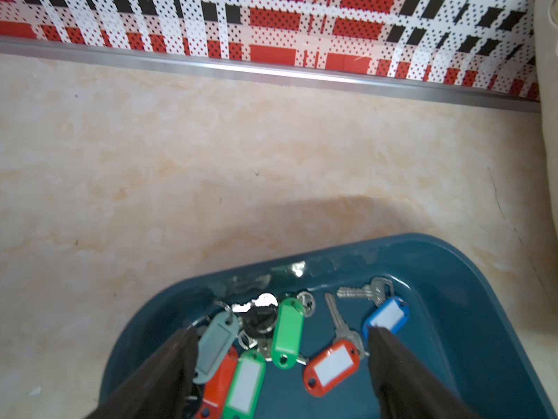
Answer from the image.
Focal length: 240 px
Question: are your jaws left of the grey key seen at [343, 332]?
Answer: Yes.

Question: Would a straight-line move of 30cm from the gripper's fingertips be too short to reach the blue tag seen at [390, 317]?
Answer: No.

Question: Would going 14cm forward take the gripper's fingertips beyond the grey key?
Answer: Yes.

